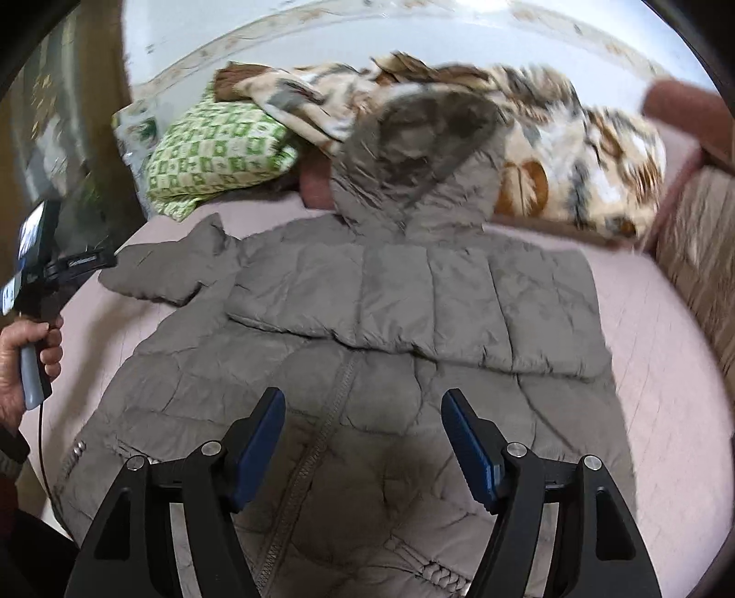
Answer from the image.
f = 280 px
Q: What distance separates point (552, 491) from point (483, 218)?
[1] 20.2 cm [2] 40.2 cm
A: 2
Q: How far into the scene is point (483, 218), counting from the camera?
[1] 38.2 cm [2] 97.4 cm [3] 61.0 cm [4] 23.9 cm
A: 1
Q: Which one is closer to the lens, point (381, 547) or point (279, 319), in this image?
[1] point (279, 319) [2] point (381, 547)
A: 2
Q: depth of point (351, 416)
[1] 18.7 cm [2] 31.7 cm
A: 1
Q: closer to camera: point (400, 395) or point (552, 491)?
[1] point (552, 491) [2] point (400, 395)
A: 1
Q: Depth estimate for point (532, 487), please.
[1] 2.7 cm [2] 5.4 cm [3] 3.8 cm [4] 7.5 cm
A: 2
Q: Tell me how far it is between point (351, 416) and point (532, 487).
[1] 47.7 cm [2] 14.5 cm [3] 8.0 cm [4] 26.3 cm
A: 2
